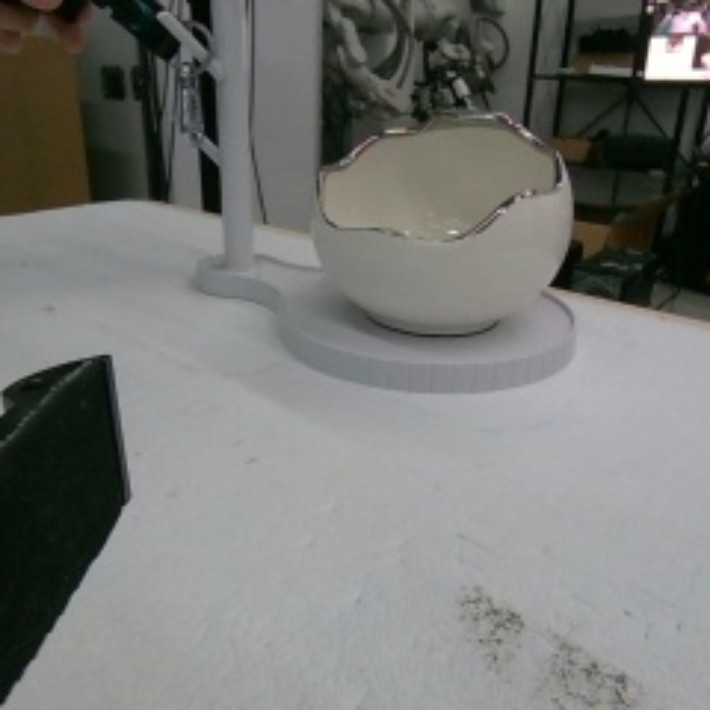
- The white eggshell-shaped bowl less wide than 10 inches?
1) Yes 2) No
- 1)
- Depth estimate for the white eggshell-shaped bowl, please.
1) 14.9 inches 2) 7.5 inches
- 1)
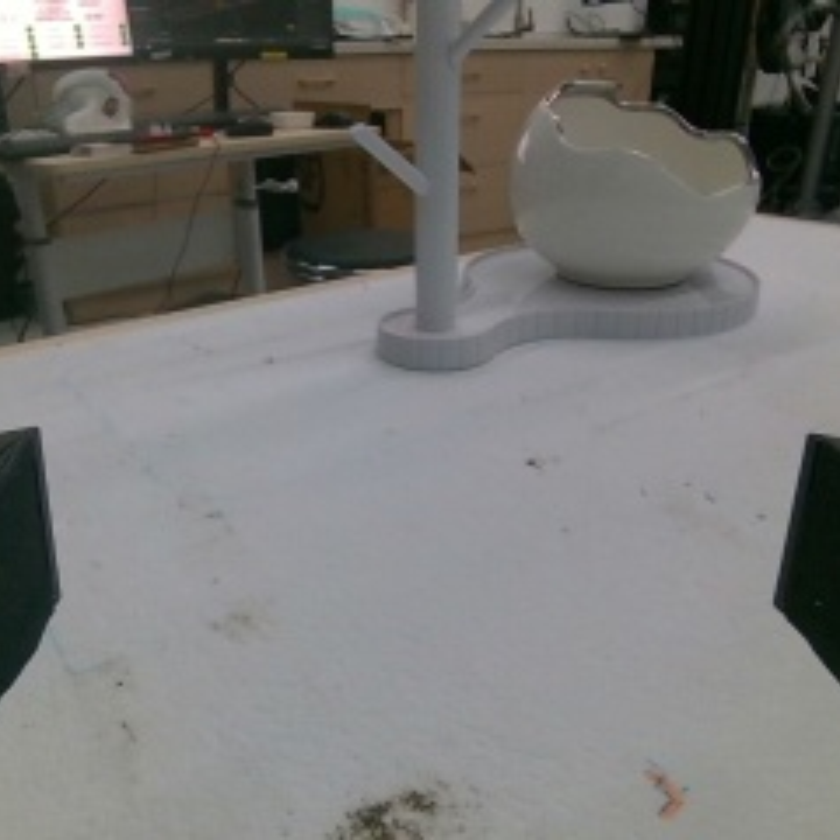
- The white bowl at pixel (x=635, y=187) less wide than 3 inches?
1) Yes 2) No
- 2)
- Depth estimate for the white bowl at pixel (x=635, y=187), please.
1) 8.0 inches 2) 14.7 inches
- 2)
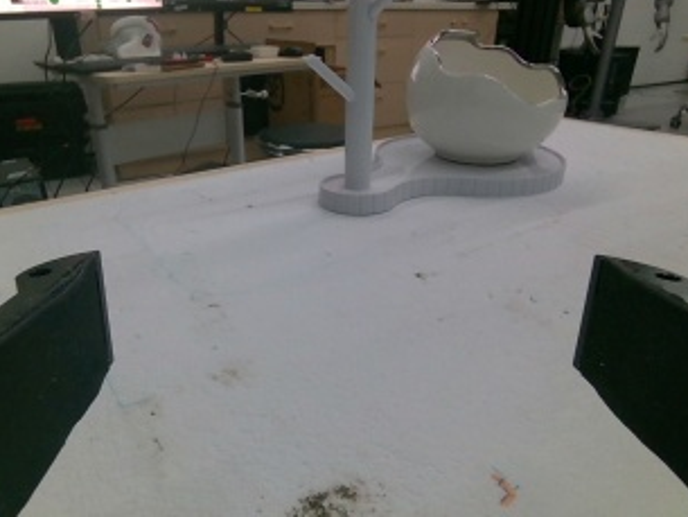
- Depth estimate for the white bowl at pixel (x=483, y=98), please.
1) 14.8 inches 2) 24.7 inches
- 1)
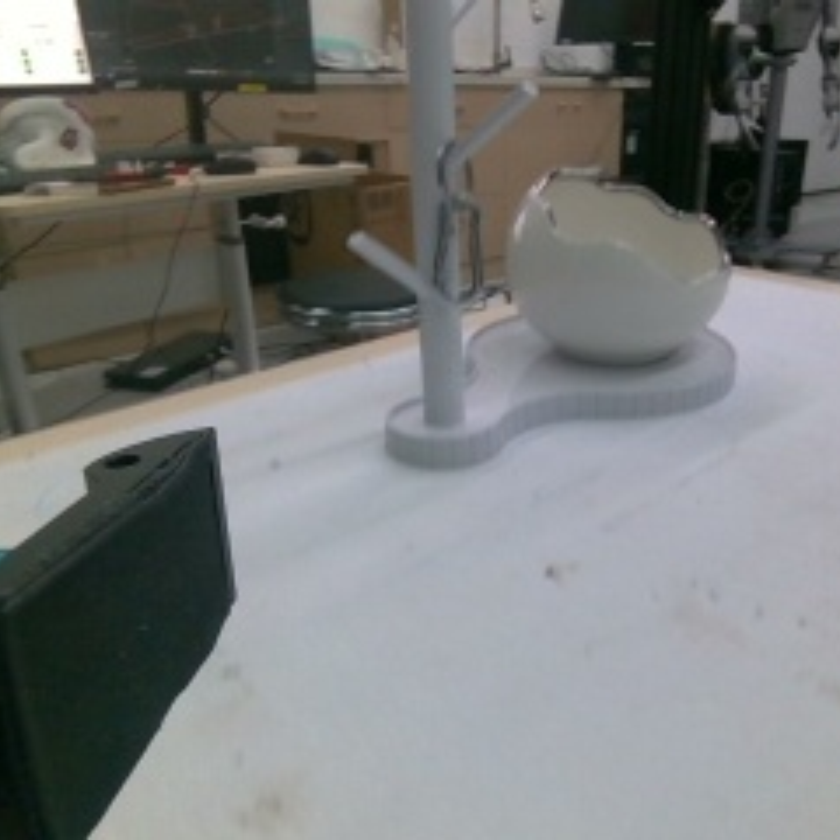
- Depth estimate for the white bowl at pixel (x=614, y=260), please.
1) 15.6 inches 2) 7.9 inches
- 1)
